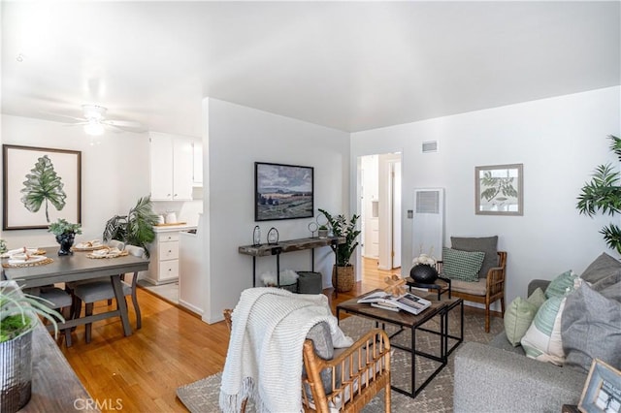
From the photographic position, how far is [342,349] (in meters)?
1.70

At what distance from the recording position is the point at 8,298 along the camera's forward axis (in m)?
0.90

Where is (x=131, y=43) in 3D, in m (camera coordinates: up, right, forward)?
(1.16, -1.27, 2.31)

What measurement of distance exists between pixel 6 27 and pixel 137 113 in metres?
2.17

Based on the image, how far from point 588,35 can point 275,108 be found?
293 cm

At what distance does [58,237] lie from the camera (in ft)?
11.8

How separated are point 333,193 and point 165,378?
346 cm

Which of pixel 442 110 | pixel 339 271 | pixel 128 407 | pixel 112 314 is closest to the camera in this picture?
pixel 128 407

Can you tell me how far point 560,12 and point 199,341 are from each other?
12.5 feet

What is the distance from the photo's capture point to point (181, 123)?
191 inches

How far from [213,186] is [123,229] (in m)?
2.44

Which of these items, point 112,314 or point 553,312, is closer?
point 553,312

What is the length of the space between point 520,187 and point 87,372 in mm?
4659

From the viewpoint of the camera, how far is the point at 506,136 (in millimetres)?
3918

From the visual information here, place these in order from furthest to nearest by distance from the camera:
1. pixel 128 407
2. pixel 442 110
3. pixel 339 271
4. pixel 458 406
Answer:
pixel 339 271
pixel 442 110
pixel 128 407
pixel 458 406

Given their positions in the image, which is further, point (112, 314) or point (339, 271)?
point (339, 271)

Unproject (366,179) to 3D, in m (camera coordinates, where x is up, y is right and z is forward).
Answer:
(0.62, 1.30, 7.65)

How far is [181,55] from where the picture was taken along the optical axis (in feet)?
8.30

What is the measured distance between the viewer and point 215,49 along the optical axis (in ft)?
7.98

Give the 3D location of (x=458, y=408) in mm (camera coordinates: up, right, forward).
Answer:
(-987, 722, 1597)

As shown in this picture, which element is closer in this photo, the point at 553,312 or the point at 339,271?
the point at 553,312

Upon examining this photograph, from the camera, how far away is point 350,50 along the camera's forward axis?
244cm

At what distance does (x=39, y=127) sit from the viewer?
4566mm
